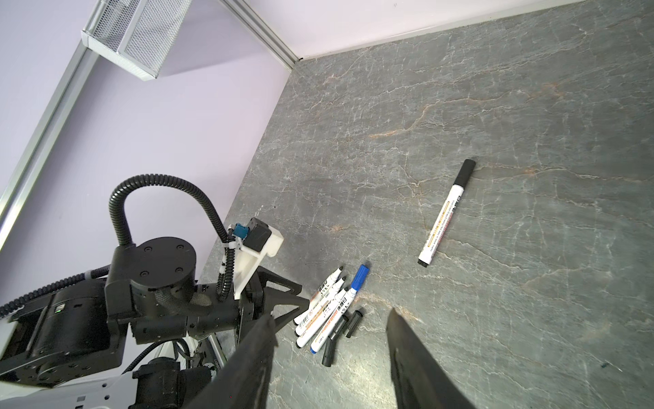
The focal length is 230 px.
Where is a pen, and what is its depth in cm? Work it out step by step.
Pixel: (453, 199)
Edges: (422, 265), (471, 159)
Span in pixels = √((471 - 422)² + (265 - 159)²) = 117 px
True span ≈ 13.7 cm
Depth = focal length × true span / span in pixels = 230 × 13.7 / 117 = 26.9 cm
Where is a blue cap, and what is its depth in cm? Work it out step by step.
Pixel: (362, 273)
Edges: (354, 289), (365, 266)
Span in pixels = √((365 - 354)² + (289 - 266)²) = 25 px
True span ≈ 3.5 cm
Depth = focal length × true span / span in pixels = 230 × 3.5 / 25 = 32.2 cm
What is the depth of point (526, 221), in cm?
24.1
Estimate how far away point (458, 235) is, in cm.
27.8
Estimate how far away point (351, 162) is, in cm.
42.9
